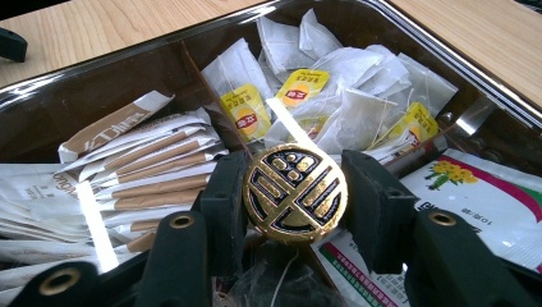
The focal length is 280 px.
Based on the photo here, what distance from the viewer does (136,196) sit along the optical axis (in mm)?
127

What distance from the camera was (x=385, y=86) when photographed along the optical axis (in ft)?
0.510

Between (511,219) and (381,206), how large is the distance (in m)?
0.086

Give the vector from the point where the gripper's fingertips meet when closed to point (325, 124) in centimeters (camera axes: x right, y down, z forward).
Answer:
(1.9, -2.1, 3.0)

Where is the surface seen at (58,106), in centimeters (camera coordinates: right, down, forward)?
(-11.6, -2.5, 15.1)

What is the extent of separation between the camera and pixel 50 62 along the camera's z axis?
0.242 metres

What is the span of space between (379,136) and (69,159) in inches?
6.44

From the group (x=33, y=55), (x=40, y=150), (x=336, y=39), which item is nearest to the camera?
(x=40, y=150)

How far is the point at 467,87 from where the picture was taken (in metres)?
0.149

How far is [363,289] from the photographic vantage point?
11.1cm

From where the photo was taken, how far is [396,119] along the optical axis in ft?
0.490

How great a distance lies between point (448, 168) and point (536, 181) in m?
0.036

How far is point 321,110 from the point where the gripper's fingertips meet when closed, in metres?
0.044

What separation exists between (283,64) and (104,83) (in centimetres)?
10.4

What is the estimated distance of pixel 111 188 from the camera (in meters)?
0.131

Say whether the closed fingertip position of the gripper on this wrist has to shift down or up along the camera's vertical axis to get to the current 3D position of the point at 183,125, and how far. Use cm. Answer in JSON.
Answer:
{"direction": "up", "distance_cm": 2.2}

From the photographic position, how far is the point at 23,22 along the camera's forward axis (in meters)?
0.272

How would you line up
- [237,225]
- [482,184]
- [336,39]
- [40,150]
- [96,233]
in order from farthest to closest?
[336,39]
[40,150]
[482,184]
[96,233]
[237,225]

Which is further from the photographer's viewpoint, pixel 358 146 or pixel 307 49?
pixel 307 49

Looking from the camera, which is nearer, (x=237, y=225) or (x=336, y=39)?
(x=237, y=225)

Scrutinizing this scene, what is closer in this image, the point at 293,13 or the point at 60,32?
the point at 293,13

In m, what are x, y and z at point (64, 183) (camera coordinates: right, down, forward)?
(-0.104, 0.015, 0.139)

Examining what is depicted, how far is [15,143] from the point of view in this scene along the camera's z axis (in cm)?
15.1

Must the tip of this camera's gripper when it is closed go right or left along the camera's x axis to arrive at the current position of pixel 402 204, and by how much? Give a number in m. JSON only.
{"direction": "right", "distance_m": 0.023}

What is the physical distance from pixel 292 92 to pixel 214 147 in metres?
0.055

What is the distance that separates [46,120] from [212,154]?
9.6 cm

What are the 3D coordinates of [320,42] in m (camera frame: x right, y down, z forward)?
(0.033, -0.074, 0.185)
